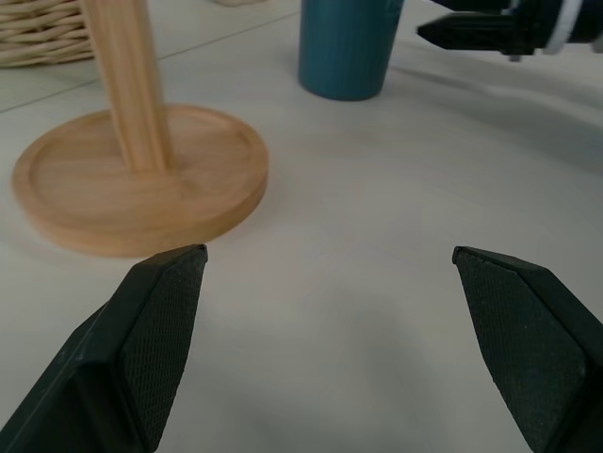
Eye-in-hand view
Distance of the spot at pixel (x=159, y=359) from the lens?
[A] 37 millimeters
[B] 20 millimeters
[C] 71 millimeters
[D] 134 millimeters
C
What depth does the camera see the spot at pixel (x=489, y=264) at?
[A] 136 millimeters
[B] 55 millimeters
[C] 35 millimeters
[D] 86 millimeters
D
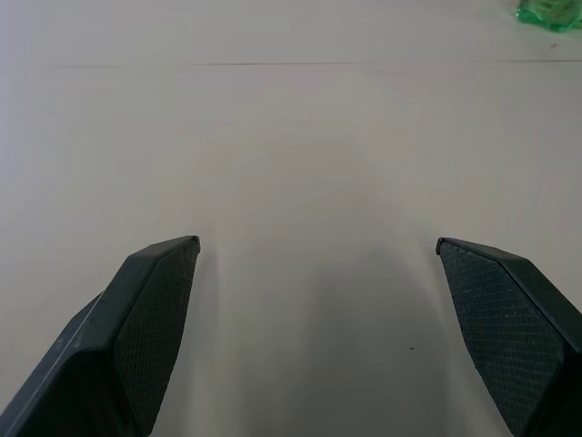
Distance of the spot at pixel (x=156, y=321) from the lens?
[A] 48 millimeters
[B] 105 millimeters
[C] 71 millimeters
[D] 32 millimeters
C
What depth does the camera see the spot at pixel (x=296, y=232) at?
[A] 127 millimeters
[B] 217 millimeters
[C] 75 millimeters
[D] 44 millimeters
A
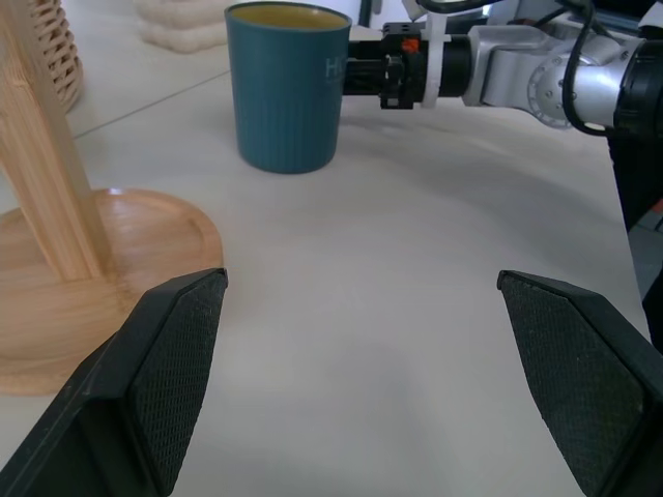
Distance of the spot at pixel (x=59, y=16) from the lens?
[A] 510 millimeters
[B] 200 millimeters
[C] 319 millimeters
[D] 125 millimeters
C
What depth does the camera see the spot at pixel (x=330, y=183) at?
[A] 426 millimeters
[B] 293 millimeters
B
